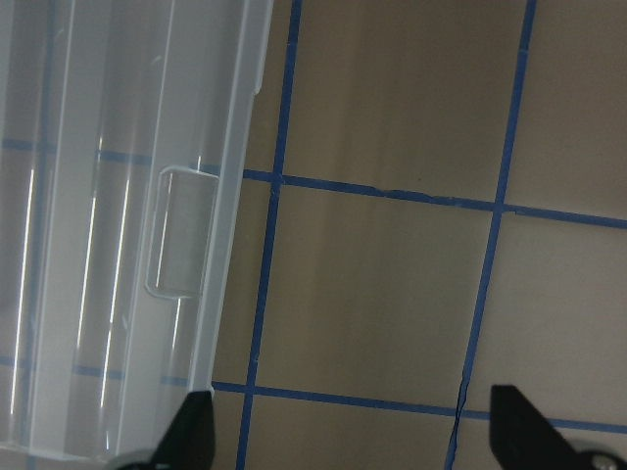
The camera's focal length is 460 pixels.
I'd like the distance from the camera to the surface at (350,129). Approx. 47.3 cm
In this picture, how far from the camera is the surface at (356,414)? Approx. 52.0 cm
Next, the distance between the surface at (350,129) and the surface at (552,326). Approx. 31.4 cm
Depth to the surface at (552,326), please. Approx. 50.9 cm
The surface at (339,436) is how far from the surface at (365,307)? Approx. 15.5 cm
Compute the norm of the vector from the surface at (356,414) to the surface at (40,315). Approx. 36.5 cm
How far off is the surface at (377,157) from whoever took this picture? Approx. 47.8 cm
